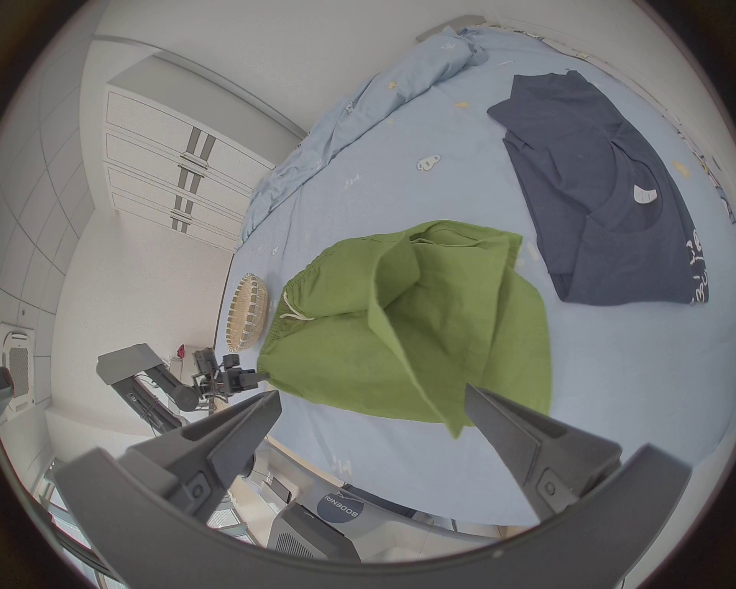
Question: How far away from the viewer does the surface at (344,453) sit?
Answer: About 28.1 centimetres

Question: Which has the larger distance to the camera, the surface at (443,308) or the surface at (266,160)?
Answer: The surface at (266,160)

Question: hey which is further back, the surface at (387,135) or the surface at (332,301)
Answer: The surface at (387,135)

